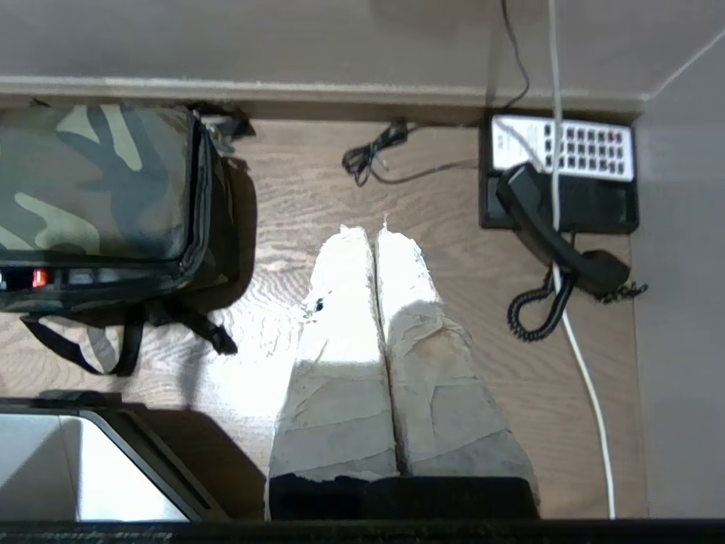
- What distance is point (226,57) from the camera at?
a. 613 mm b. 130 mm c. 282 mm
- a
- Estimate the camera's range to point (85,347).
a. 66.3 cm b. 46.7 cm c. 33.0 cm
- a
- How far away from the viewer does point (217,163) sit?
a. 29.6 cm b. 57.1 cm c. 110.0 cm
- b
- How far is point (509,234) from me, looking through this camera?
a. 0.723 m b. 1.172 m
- a
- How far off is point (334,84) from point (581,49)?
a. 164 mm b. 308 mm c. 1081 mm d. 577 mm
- b
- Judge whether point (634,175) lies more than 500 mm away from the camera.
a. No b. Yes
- b
